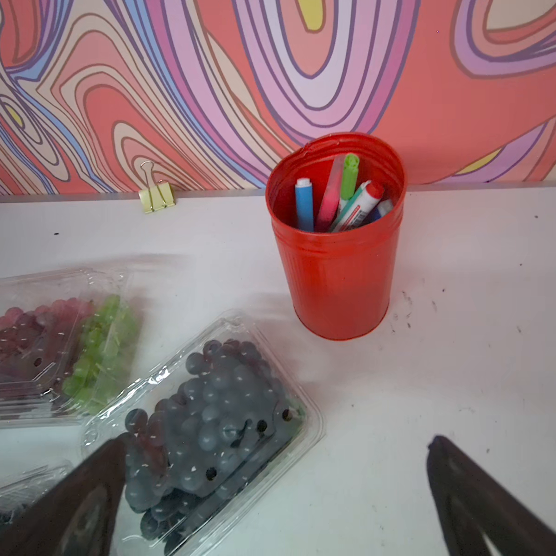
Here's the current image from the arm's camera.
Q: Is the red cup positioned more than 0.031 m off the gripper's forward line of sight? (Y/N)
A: Y
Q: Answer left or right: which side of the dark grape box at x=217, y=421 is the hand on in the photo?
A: right
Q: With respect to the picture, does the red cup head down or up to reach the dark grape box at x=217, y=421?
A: down
